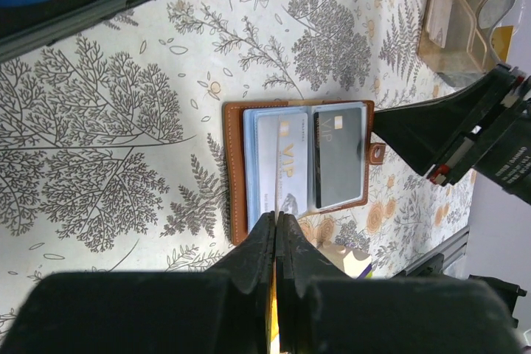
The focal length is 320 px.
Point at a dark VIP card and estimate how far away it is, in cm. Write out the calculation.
Position in the image: (338, 151)
Endpoints: (338, 110), (338, 203)
Apparent size = 203 - 110 = 93 px
Actual size ≈ 8.4 cm
Distance from the camera = focal length · actual size / apparent size = 320 · 8.4 / 93 = 28.9 cm
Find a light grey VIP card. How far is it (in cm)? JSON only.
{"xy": [290, 123], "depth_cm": 24.4}
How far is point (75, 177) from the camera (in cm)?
15.8
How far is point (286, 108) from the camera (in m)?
0.240
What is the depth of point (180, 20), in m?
0.182
